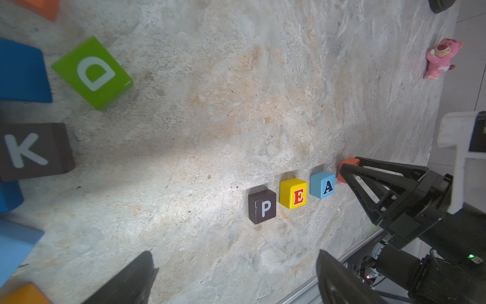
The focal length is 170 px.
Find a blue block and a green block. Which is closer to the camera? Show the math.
Blue block: pixel (321, 179), depth ≈ 22.7 cm
Green block: pixel (88, 68), depth ≈ 10.2 cm
Depths: 10.2 < 22.7
Closer: green block
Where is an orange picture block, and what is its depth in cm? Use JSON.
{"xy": [351, 160], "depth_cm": 26.5}
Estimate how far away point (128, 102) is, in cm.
12.6
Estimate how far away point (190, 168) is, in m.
0.158
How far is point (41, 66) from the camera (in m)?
0.102
